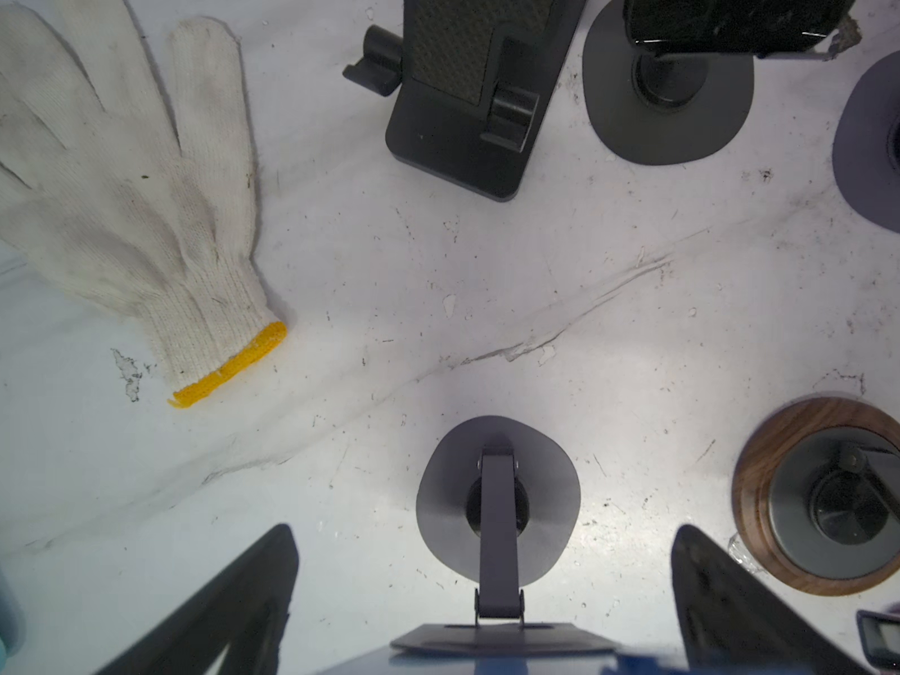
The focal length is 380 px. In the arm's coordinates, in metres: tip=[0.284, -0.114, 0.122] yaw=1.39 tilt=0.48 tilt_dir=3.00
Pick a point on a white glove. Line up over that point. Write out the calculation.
White glove: at (122, 202)
Going straight down, the gripper lands at: (493, 437)
Gap right in the image ≈ -0.186 m
Gap up in the image ≈ 0.113 m
Image right, in the arm's axes = (cos(yaw), sin(yaw)) = (cos(1.39), sin(1.39)) = (0.180, 0.984)
Image up, in the arm's axes = (-sin(yaw), cos(yaw)) = (-0.984, 0.180)
Move = gap right × image right + gap up × image up = -0.186 × (0.180, 0.984) + 0.113 × (-0.984, 0.180) = (-0.145, -0.163) m
Target = tip + move = (0.284, -0.114) + (-0.145, -0.163) = (0.139, -0.277) m
Length of the move = √((-0.145)² + (-0.163)²) = 0.218 m
Lined up before moving (within 0.02 m)? 0.218 ≥ 0.02, so no
